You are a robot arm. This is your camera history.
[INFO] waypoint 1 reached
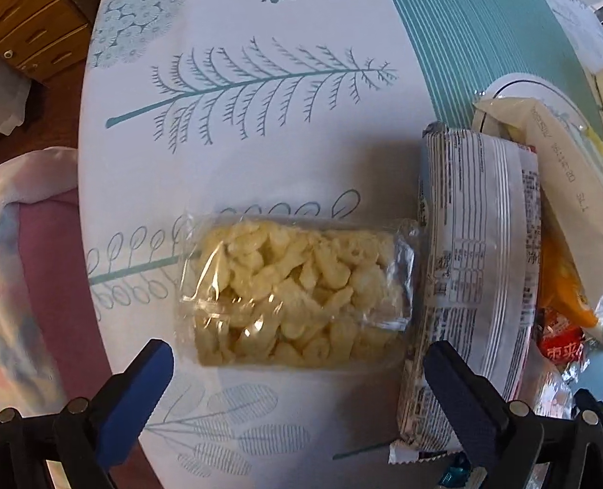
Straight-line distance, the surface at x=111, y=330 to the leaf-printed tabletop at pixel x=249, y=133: 11.5 cm.
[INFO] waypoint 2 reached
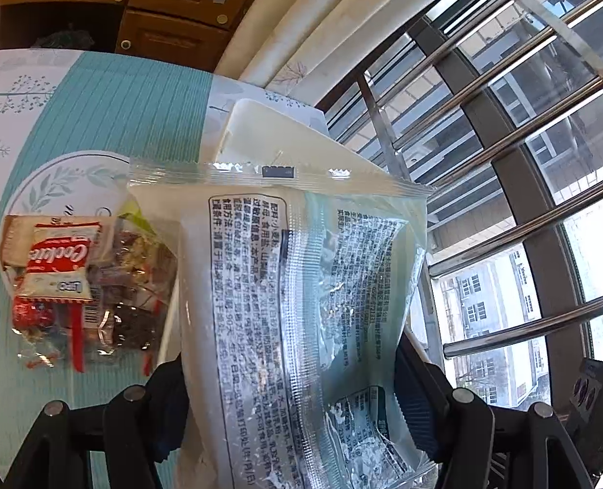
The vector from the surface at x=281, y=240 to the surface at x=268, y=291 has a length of 1.5 cm.
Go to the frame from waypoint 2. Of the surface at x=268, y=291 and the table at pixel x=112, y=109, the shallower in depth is the surface at x=268, y=291.
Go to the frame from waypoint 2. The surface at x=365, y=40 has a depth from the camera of 35.7 cm.
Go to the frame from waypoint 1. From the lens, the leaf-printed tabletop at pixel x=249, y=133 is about 12.6 cm away.
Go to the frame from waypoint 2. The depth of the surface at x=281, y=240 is 8.4 cm.
